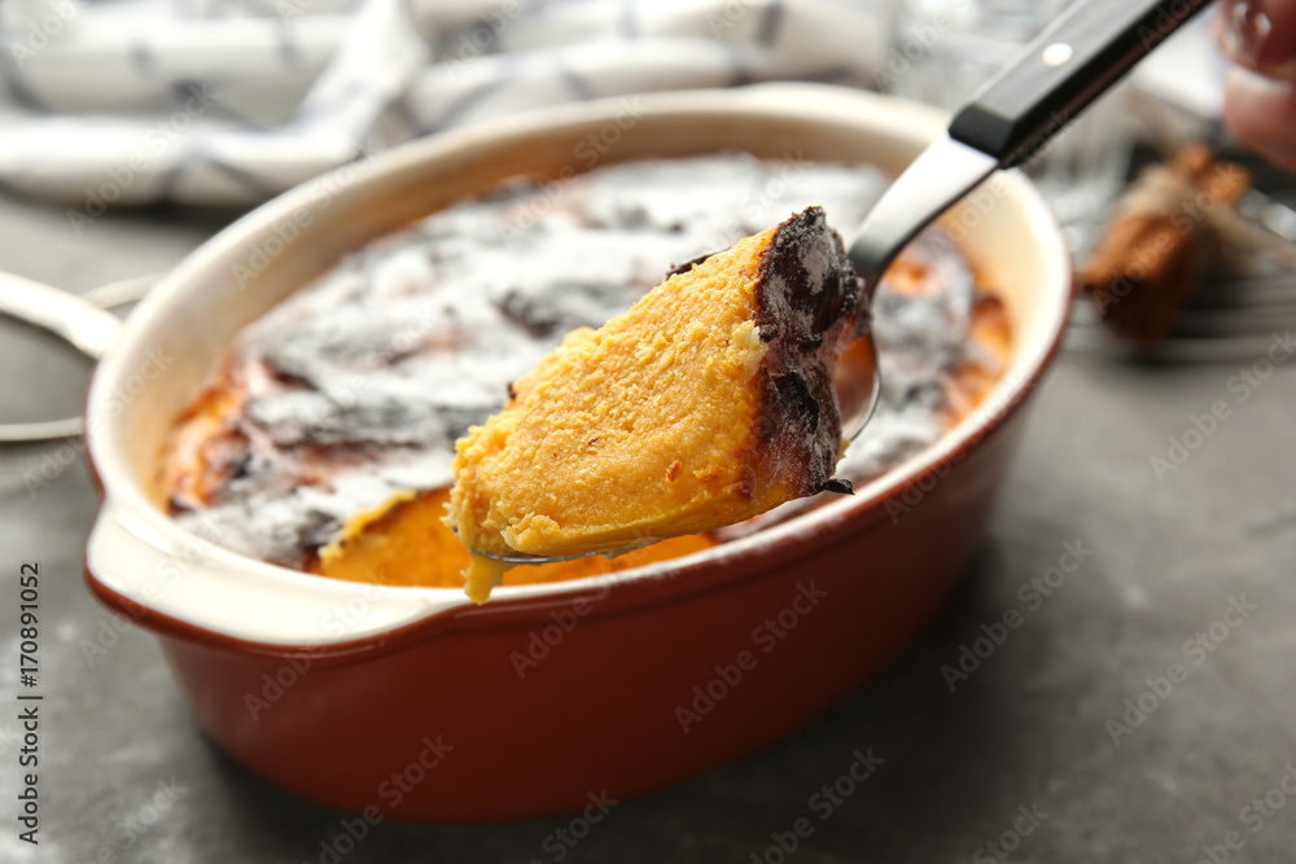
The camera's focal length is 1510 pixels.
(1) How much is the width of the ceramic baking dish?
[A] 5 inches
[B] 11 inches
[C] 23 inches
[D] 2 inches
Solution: [A] 5 inches
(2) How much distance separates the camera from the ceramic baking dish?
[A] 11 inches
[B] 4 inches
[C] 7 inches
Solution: [A] 11 inches
